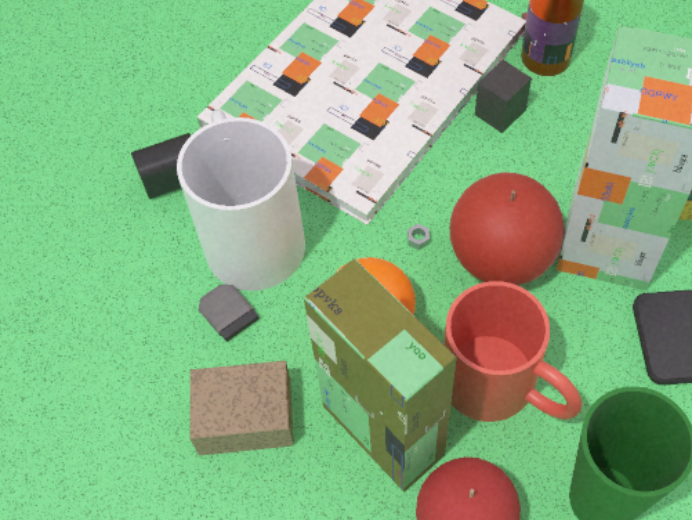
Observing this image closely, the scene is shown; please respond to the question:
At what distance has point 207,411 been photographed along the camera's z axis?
0.649 metres

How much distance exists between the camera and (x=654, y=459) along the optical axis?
0.595 m

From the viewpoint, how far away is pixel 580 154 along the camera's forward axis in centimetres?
78.1

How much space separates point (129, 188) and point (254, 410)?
230 millimetres

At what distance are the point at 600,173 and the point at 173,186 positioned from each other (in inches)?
13.00

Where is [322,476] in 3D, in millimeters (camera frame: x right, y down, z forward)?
(-15, 144, 657)

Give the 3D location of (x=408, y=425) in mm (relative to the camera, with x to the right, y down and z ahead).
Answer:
(35, 92, 545)

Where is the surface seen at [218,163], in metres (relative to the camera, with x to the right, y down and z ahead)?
(-0.089, -0.068, 0.707)

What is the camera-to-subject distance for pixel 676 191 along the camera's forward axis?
606mm

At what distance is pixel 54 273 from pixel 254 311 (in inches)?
6.05

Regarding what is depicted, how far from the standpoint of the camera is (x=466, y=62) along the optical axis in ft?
2.671

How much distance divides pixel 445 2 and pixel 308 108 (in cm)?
16.3

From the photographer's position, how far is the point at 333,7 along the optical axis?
2.791 feet

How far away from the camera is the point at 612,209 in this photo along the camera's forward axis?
2.105 feet

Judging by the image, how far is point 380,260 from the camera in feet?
2.231

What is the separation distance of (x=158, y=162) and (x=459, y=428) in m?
0.296

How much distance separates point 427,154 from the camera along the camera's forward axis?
787 mm
